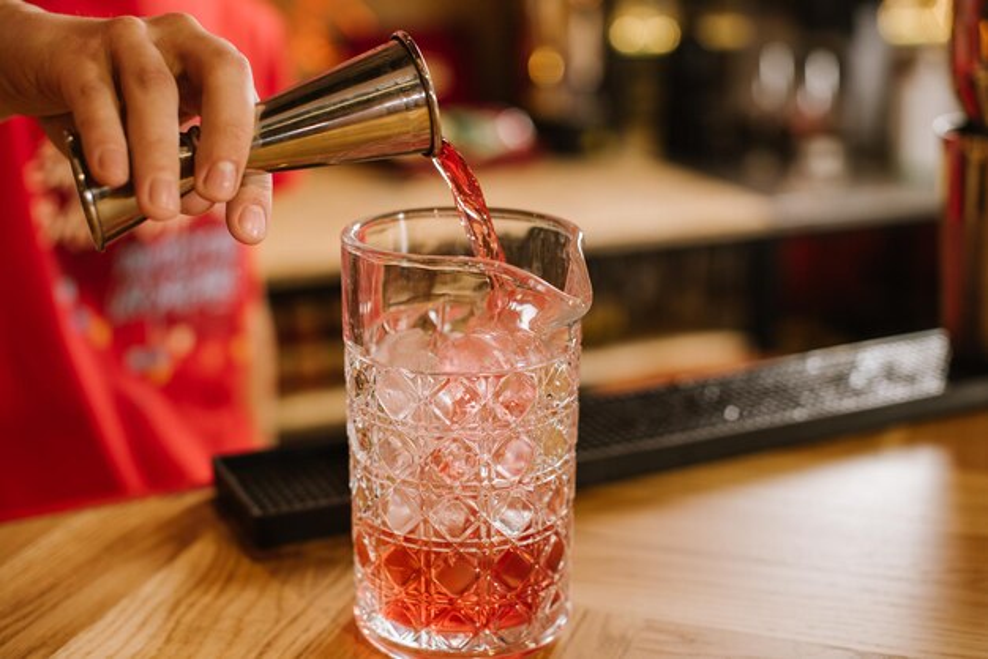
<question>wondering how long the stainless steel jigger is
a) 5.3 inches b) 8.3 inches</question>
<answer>a</answer>
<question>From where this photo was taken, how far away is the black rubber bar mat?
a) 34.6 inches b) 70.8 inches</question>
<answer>a</answer>
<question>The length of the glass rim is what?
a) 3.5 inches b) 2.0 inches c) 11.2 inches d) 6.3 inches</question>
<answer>a</answer>
